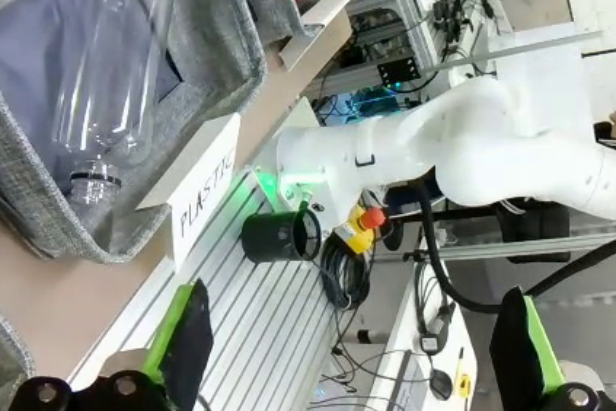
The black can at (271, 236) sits 31.8 inches from the camera.
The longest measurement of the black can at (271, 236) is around 5.1 inches.
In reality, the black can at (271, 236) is 2.9 inches wide.
